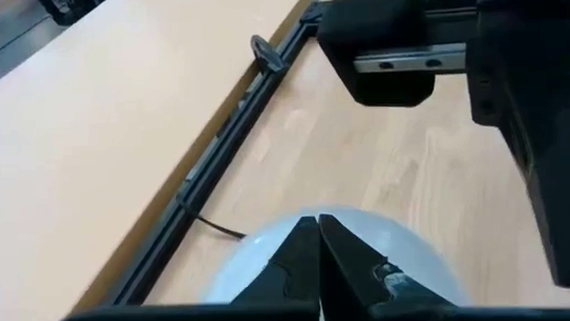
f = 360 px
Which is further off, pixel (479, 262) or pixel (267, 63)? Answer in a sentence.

The farther one is pixel (267, 63).

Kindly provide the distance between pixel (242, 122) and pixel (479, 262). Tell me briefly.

308 millimeters or so.

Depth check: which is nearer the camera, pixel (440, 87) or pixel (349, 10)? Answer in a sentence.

That's pixel (349, 10).

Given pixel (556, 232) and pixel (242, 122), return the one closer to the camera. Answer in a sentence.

Pixel (556, 232) is nearer the lens.

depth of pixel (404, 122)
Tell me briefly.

Estimated at 397 millimeters.

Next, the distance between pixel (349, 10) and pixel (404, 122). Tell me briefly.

About 252 millimeters, straight-line.

